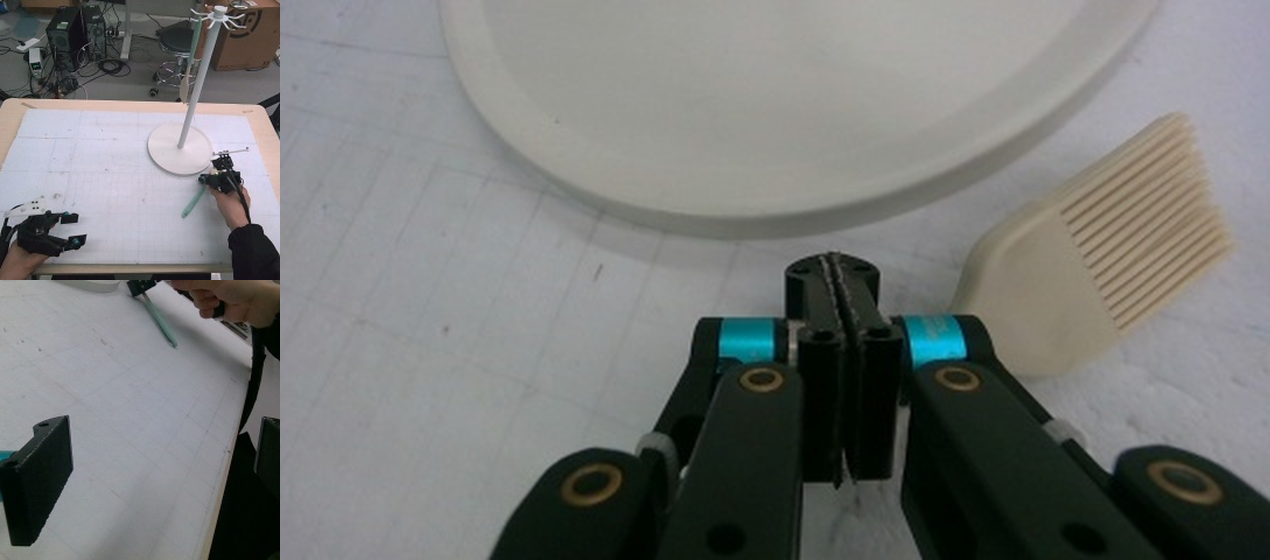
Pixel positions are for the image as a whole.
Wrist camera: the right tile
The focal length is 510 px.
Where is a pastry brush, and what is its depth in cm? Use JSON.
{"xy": [1096, 274], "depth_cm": 9.7}
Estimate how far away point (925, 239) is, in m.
0.111
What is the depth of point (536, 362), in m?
0.121
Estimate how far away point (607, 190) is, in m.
0.117
